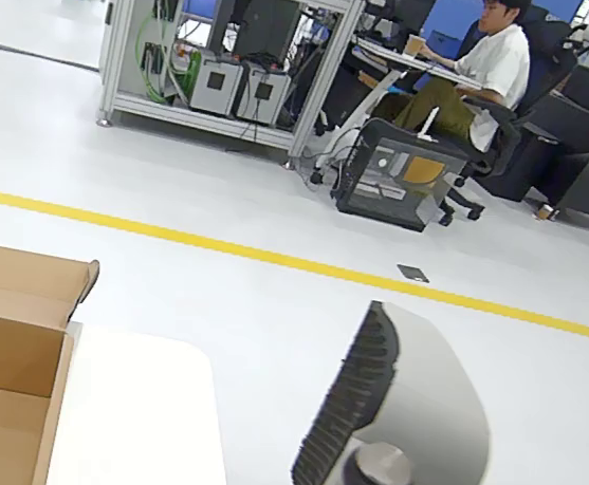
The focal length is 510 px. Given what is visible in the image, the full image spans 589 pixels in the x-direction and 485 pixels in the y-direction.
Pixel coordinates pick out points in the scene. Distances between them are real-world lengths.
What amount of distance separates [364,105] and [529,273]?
1.25 m

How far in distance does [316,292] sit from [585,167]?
262.8 centimetres

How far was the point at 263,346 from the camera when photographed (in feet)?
5.73

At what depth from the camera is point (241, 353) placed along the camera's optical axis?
167.3 cm

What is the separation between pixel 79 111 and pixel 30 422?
9.854 feet

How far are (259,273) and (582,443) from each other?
1.26 meters

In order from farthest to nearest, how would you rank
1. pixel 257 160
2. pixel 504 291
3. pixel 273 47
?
pixel 273 47 > pixel 257 160 > pixel 504 291

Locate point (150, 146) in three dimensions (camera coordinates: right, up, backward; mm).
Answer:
(-806, 552, -2869)

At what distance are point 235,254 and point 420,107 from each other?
1523mm

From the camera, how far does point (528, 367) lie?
228.5 cm

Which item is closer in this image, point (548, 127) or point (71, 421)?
point (71, 421)

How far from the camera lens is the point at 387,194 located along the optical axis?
120.51 inches

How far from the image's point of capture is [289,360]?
1.73 m

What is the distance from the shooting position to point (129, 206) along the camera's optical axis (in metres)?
2.21

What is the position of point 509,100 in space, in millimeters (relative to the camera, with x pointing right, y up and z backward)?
(1066, 720, -3208)

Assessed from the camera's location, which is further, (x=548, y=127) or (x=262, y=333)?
(x=548, y=127)

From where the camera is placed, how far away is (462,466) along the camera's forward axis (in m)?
0.09

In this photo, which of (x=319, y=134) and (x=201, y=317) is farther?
(x=319, y=134)

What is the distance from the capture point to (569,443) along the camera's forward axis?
1.96 m

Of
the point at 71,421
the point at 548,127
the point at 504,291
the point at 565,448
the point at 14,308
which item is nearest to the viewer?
the point at 71,421

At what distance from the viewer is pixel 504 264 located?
3.13 meters

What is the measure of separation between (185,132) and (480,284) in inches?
71.47

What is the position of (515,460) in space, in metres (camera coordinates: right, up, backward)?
(0.682, -0.685, -1.774)
